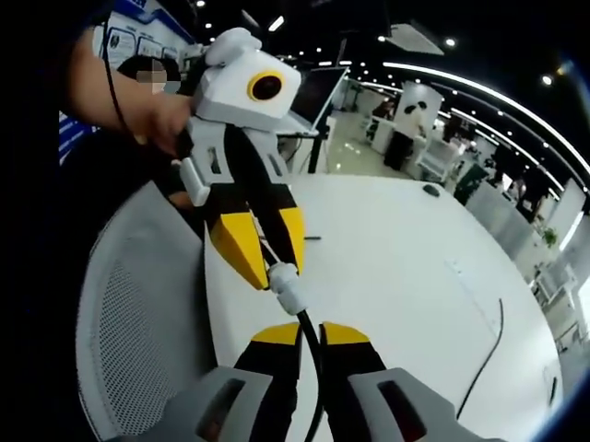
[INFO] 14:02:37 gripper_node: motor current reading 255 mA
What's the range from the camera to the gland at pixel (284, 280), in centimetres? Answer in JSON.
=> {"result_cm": 11.3}
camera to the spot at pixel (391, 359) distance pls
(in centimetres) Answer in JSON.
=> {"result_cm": 23.9}
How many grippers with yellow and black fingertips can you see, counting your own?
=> Two grippers
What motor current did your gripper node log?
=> 255 mA
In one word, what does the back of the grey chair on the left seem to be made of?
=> Mesh
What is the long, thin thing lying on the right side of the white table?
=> A black cable
